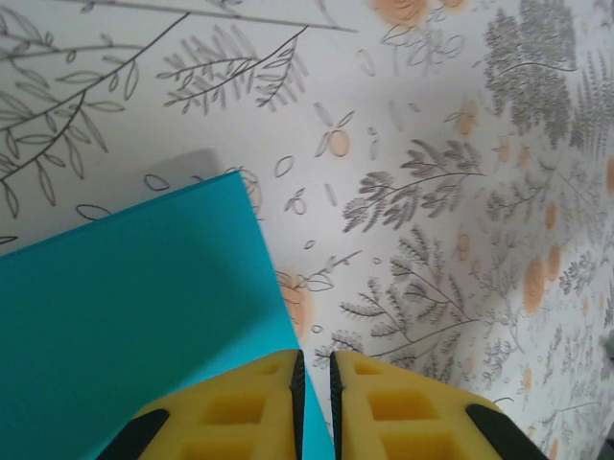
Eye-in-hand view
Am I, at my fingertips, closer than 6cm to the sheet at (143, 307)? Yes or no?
yes
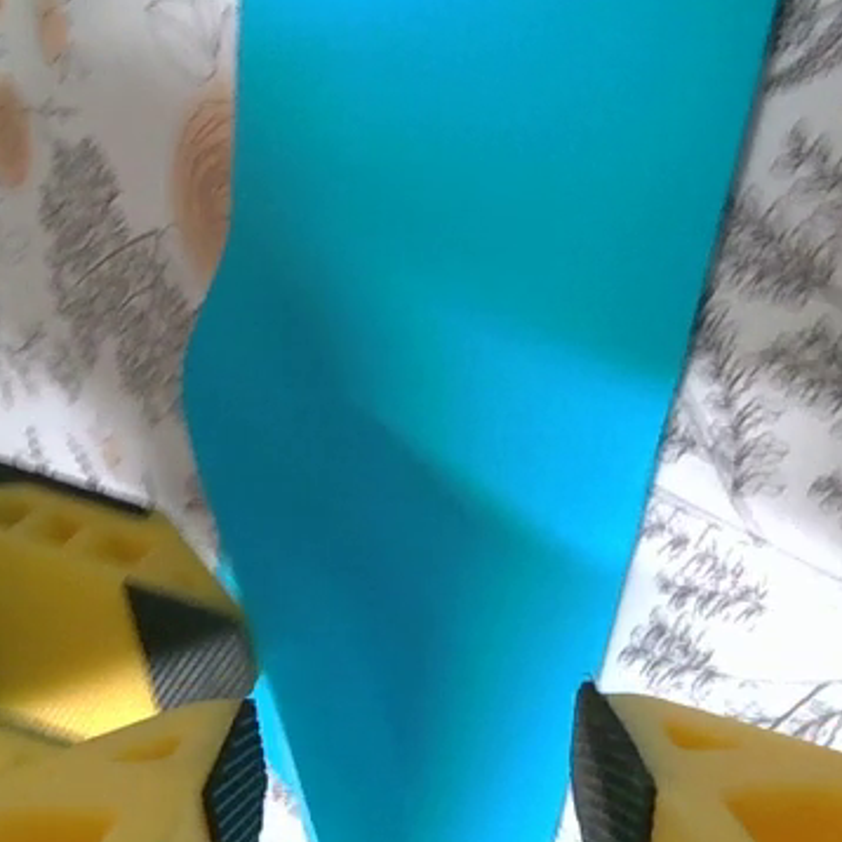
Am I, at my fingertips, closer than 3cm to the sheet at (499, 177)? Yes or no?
no
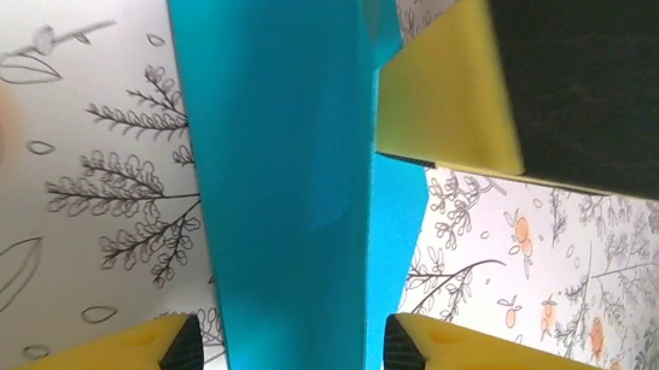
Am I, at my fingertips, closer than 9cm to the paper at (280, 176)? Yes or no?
yes
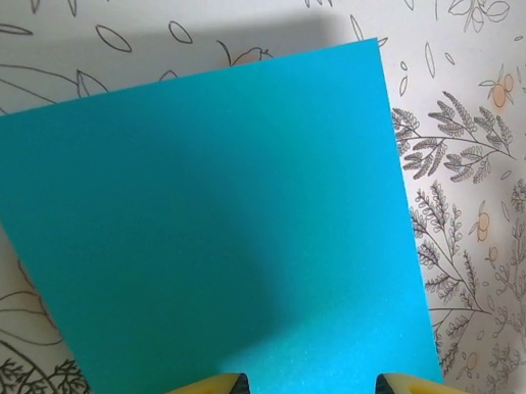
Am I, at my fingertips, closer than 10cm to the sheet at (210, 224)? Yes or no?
yes
